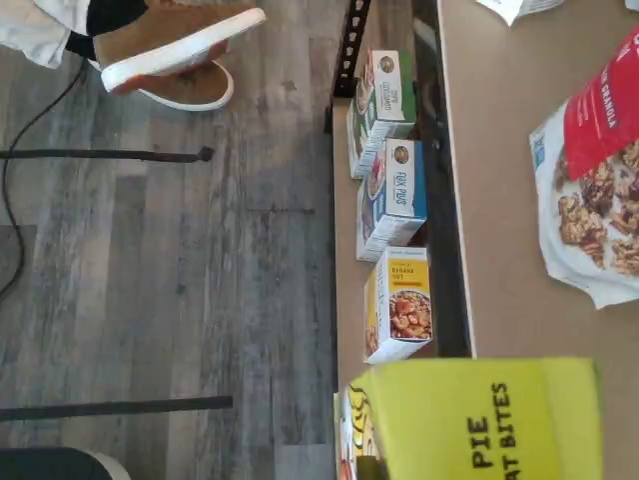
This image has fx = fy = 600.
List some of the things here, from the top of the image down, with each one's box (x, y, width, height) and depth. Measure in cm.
- brown shoe: [94, 3, 172, 90], 105.3 cm
- red and white granola bag: [530, 27, 109, 281], 31.9 cm
- green and white cereal box: [347, 50, 69, 128], 91.1 cm
- brown shoe: [140, 61, 94, 50], 116.8 cm
- blue and white cereal box: [356, 139, 71, 123], 86.7 cm
- yellow and white cereal box: [364, 247, 68, 117], 81.5 cm

